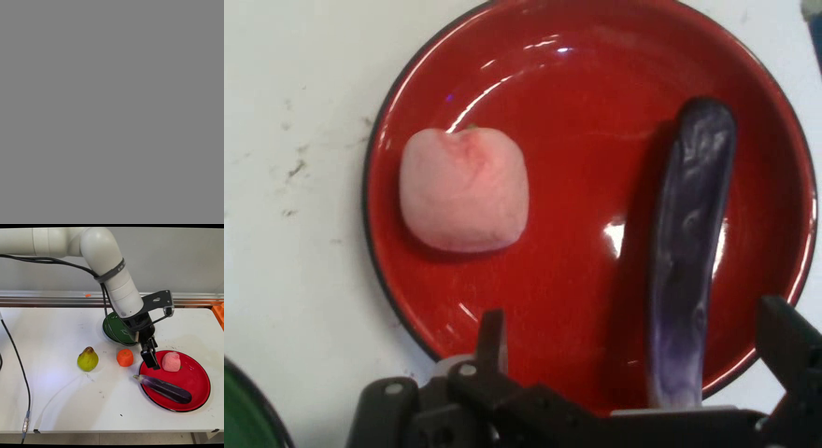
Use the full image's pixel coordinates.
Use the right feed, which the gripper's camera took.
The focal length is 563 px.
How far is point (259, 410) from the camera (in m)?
0.270
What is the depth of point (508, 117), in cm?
34.0
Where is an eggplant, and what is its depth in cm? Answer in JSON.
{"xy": [688, 252], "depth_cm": 28.6}
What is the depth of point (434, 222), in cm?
27.3
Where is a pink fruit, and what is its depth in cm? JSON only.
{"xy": [465, 190], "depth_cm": 26.5}
